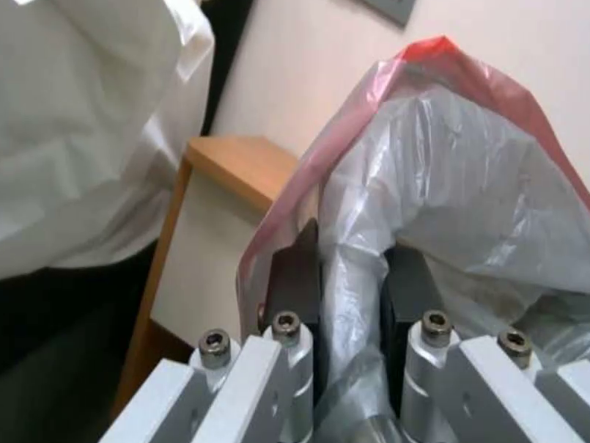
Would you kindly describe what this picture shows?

A robot gripper is at a translucent plastic bag with a reddish-pink edge, with white material on the left and a wood-edged piece of furniture and a pale wall behind.

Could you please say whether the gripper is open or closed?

Partly open, around gathered plastic

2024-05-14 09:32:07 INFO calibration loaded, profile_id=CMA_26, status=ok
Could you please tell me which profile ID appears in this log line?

The profile ID is CMA_26.

Please tell me the depth of point (x=236, y=34) as seen from the camera. Use meters.

0.664

Guess how far point (x=194, y=143) is from the lens. Use meters.

0.382

I want to know how far the garbage bag at (x=470, y=193) is from the camera. Use meters.

0.120

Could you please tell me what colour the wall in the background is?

The wall is a pale off-white or cream colour.

